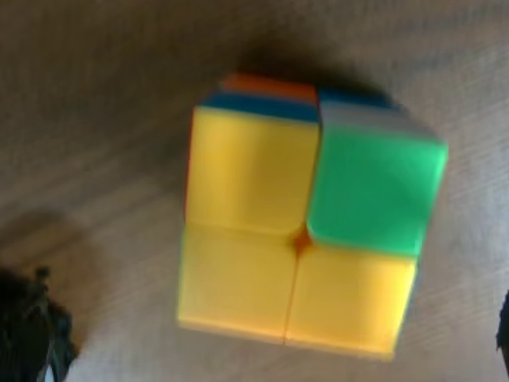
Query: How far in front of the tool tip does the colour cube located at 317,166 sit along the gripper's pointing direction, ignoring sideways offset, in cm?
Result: 0.9 centimeters
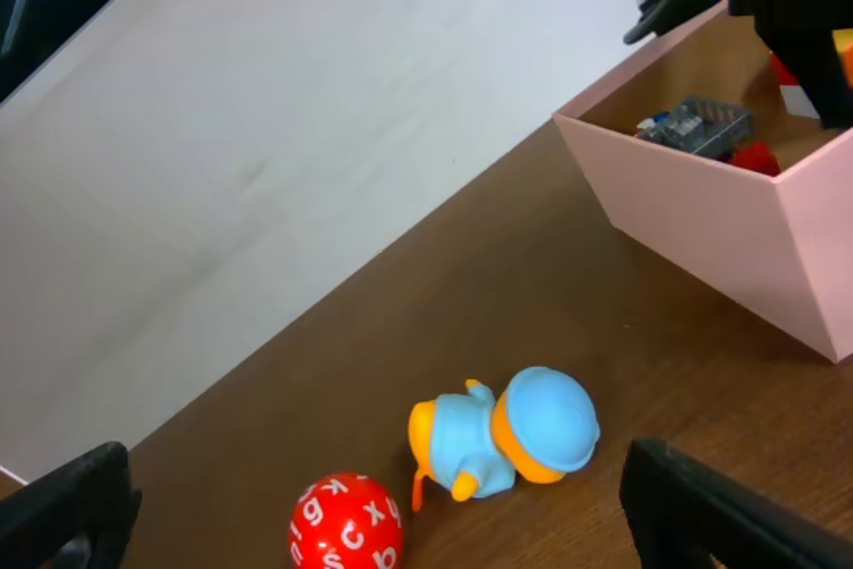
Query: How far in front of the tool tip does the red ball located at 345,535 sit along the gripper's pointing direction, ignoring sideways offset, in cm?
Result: 10.8 centimeters
